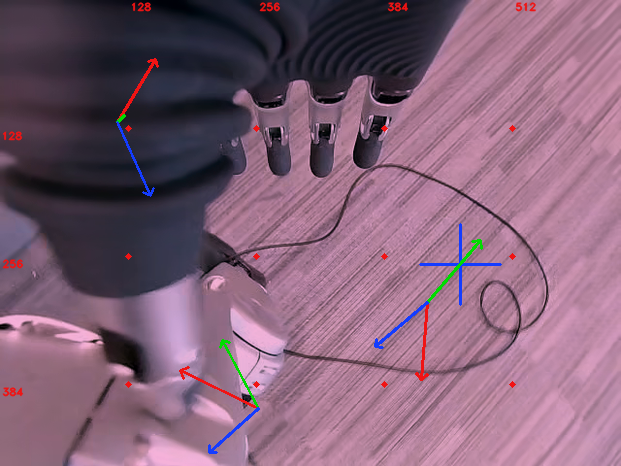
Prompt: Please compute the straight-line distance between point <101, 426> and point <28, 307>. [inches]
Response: 21.3

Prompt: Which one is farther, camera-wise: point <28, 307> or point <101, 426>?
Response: point <28, 307>

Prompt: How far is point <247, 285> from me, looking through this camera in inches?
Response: 17.2

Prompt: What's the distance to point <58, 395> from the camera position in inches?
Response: 4.5

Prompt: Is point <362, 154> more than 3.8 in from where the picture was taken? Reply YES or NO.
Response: YES.

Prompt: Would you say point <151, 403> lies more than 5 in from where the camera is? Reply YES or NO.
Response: NO.

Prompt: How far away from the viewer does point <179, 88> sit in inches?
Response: 1.9

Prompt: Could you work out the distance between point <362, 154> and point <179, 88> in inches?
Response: 5.3

